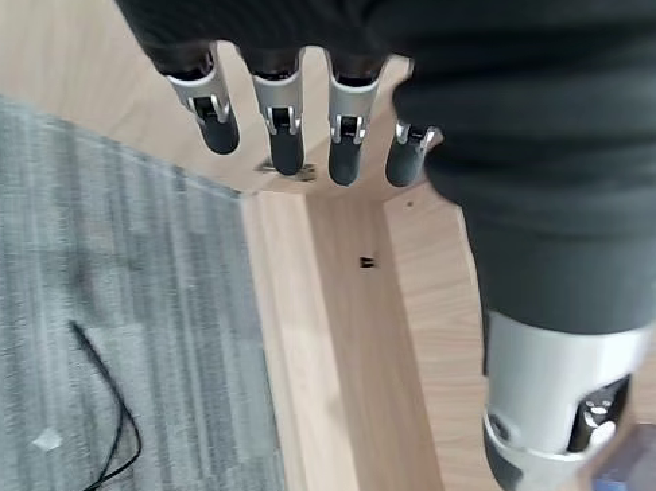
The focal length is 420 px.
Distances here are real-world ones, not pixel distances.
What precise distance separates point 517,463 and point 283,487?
2.391ft

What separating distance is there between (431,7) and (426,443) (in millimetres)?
921

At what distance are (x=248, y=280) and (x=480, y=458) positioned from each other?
1.832ft

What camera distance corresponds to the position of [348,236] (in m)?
0.863

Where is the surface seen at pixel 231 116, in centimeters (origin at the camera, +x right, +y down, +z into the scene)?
(-3.7, -4.9, 16.7)

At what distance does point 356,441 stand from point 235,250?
0.414m

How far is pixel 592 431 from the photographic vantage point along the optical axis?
80mm

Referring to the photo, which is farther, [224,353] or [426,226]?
[426,226]

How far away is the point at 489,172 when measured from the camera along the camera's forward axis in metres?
0.064

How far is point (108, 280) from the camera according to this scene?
2.036 feet

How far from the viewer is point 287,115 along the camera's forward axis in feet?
0.552

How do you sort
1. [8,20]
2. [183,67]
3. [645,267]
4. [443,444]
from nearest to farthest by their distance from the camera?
1. [645,267]
2. [183,67]
3. [8,20]
4. [443,444]

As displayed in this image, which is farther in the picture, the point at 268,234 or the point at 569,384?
the point at 268,234

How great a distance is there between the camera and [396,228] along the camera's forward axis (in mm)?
931

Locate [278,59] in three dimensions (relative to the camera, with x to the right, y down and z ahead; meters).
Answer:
(-0.015, -0.054, 0.130)

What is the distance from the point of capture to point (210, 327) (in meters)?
0.704

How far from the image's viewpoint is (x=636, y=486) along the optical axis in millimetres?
468

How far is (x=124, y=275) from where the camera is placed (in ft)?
2.092

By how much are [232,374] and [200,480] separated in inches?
6.66

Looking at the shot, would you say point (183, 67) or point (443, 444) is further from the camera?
point (443, 444)

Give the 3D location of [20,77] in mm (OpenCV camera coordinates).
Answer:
(-373, -203, 529)

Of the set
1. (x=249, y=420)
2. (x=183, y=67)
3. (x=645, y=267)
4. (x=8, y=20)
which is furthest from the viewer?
(x=249, y=420)

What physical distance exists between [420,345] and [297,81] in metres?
0.810
